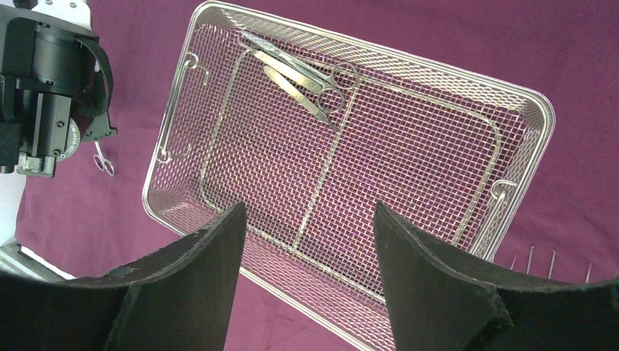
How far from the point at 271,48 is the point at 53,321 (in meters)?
0.364

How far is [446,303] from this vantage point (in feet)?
0.230

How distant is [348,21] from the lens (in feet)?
1.117

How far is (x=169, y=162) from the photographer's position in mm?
370

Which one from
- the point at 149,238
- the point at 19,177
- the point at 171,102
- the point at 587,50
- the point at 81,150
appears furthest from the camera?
the point at 19,177

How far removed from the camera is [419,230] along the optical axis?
0.109 metres

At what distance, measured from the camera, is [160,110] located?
44.2 cm

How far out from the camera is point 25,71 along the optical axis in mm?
244

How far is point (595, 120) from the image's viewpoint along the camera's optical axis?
0.871ft

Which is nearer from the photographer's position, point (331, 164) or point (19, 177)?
point (331, 164)

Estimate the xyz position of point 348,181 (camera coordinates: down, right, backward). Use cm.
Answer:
(0.7, 4.0, -34.7)

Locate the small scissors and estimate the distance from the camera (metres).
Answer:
(103,159), 0.483 metres

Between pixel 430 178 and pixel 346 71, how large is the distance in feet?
0.470

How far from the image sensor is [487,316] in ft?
0.177

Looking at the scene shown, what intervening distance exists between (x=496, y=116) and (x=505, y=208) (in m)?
0.100

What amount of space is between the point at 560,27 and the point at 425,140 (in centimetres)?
14.7

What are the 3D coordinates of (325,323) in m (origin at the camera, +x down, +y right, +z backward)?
(0.137, 0.012, -0.292)

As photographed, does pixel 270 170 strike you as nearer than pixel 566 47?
No
